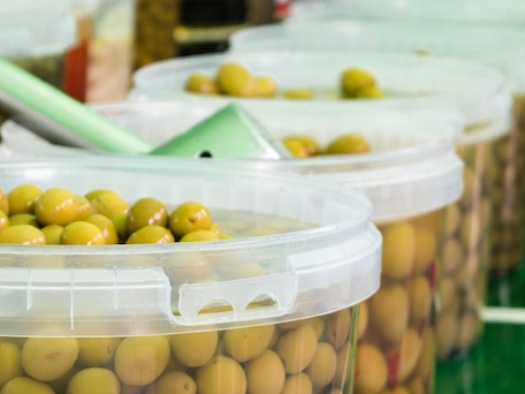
When the plastic bucket of olives near (396, 96) and the clear plastic tub near (404, 226) are compared by camera distance, the farther is the plastic bucket of olives.
Out of the green olive near (20, 235) and point (464, 346), the one further from the camera is point (464, 346).
The vector from the clear plastic tub near (404, 226) to the plastic bucket of olives near (396, 96) has a length of 28.8 centimetres.
Point (91, 129) sits 96.4 centimetres from the camera.
The camera sees point (130, 254) at a depth of 75.0 centimetres.
Point (47, 201) sits 85.4 centimetres from the camera.
Between point (91, 129) and the green olive near (20, 235), the distance is 15.0 centimetres.
